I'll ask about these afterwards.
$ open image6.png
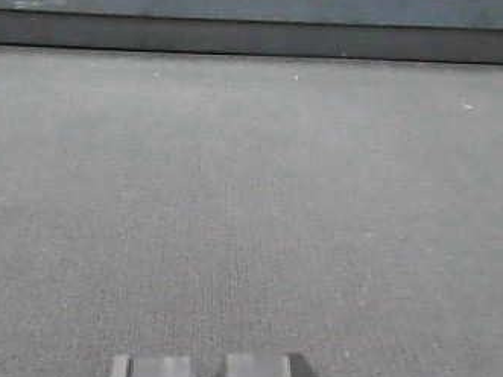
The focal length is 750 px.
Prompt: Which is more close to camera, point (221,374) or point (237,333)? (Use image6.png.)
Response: Point (221,374)

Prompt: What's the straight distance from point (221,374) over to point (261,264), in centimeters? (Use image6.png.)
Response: Around 34.1 cm

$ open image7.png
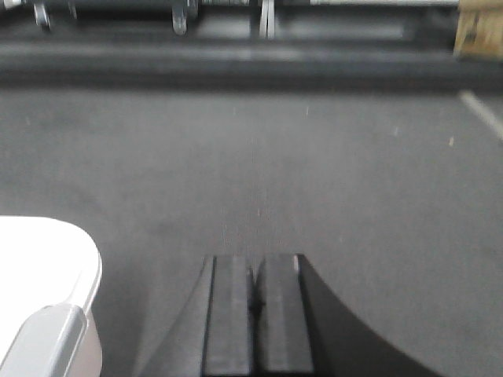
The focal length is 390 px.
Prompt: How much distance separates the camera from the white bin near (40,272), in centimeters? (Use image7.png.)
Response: Around 29.4 cm

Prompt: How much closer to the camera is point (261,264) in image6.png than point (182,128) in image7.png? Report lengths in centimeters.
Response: 30.2 cm

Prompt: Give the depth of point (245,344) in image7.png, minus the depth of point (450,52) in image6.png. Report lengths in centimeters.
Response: -81.7 cm

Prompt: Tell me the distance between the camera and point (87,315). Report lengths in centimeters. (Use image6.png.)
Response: Around 38.3 cm

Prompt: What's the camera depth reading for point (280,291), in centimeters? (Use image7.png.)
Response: Around 9.5 cm

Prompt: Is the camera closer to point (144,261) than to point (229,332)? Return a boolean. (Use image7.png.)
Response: False

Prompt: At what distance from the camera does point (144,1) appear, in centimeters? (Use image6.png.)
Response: Around 84.7 cm

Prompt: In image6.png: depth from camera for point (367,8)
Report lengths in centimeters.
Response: Around 86.6 cm

